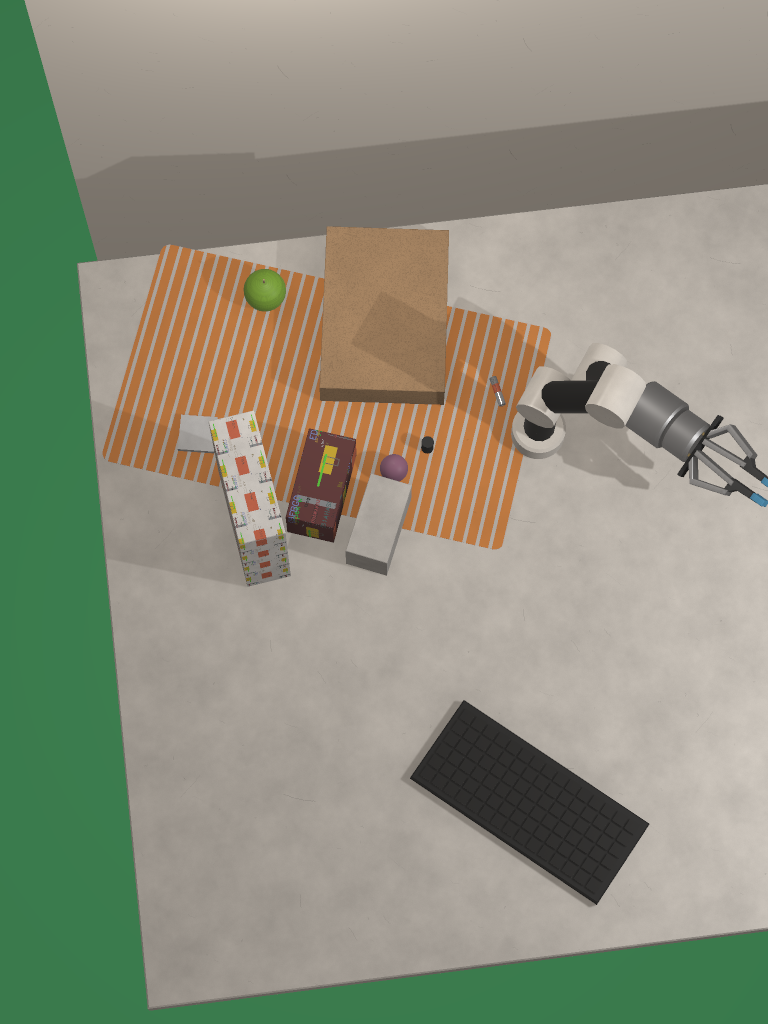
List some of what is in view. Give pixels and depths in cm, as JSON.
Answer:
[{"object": "tile", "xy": [195, 434], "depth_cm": 327.2}]

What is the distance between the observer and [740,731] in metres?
3.156

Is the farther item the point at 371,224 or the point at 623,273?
the point at 371,224

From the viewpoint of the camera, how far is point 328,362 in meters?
3.257

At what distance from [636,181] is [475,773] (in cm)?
126.3

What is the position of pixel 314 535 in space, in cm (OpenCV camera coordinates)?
(-9.7, 3.3, 322.1)

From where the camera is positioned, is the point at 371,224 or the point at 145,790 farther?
the point at 371,224

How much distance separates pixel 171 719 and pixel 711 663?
74.6cm

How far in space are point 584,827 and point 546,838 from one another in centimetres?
5.3

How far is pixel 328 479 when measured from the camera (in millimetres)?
3186

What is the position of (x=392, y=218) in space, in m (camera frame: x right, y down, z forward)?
(0.015, -0.502, 3.951)

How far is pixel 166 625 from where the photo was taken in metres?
3.197

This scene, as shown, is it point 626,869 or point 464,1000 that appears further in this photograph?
point 464,1000

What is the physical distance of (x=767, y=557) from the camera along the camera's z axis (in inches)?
127.17

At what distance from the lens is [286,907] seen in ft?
10.110

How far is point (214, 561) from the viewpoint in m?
3.225

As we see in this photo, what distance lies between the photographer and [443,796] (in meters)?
3.113

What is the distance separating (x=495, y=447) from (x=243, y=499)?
42.6 centimetres
